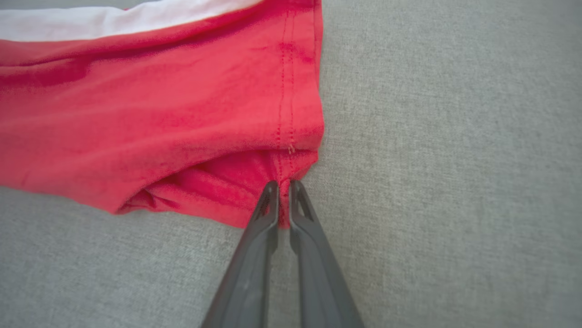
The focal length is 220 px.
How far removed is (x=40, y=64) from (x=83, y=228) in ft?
0.367

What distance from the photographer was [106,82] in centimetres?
12.7

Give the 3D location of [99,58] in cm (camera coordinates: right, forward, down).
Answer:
(-11.9, 13.5, -6.5)

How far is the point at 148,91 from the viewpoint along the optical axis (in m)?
0.124

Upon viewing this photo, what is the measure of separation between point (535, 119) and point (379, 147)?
0.088m

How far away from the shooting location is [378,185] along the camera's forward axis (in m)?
0.102

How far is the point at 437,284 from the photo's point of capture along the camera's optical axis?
8.6cm

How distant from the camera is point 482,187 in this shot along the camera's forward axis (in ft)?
0.322

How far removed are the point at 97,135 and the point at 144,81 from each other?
0.128 feet

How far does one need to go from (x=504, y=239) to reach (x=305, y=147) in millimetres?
92

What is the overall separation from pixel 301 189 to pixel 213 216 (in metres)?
0.043

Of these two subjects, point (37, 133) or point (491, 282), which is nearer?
point (491, 282)

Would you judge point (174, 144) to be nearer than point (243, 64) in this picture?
Yes

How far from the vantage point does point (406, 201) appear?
9.8 centimetres

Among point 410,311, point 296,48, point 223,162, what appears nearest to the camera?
point 410,311

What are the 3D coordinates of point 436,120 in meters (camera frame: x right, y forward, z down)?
(0.076, 0.114, -0.022)

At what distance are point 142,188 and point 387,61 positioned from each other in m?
0.151

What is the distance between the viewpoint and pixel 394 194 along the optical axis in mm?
100

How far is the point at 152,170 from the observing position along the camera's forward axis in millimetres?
101

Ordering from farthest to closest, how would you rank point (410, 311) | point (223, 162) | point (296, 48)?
point (296, 48)
point (223, 162)
point (410, 311)

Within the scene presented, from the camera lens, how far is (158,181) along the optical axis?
0.104 m

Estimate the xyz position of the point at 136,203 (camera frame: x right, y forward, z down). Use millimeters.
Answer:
(-72, 104, 19)

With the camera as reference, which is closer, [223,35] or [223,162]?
[223,162]
